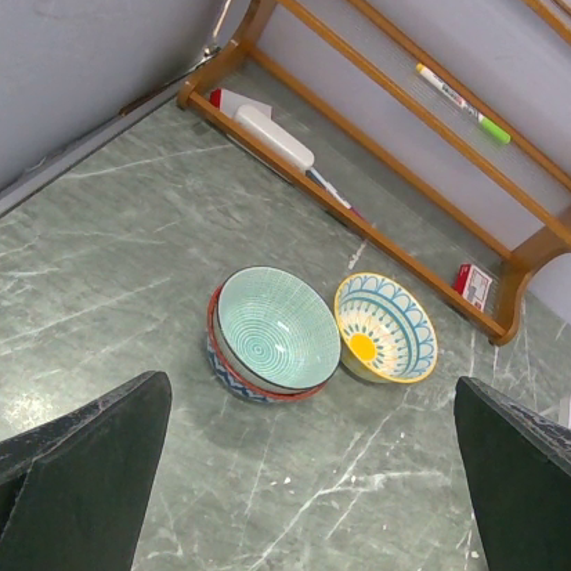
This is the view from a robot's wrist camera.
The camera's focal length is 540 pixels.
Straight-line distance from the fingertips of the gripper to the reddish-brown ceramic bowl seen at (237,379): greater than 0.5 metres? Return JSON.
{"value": false}
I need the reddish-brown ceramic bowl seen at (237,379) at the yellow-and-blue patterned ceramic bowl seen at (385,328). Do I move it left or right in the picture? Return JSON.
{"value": "right"}
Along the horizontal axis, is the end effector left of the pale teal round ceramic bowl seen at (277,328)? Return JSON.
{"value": false}
